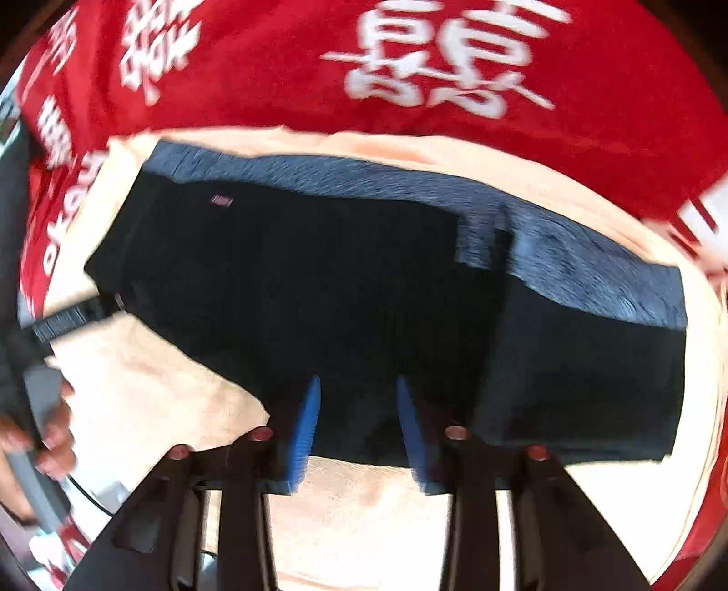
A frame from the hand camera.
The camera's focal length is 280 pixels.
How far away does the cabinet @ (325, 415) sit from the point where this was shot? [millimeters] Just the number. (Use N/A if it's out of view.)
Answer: N/A
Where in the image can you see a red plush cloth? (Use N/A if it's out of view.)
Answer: (282, 82)
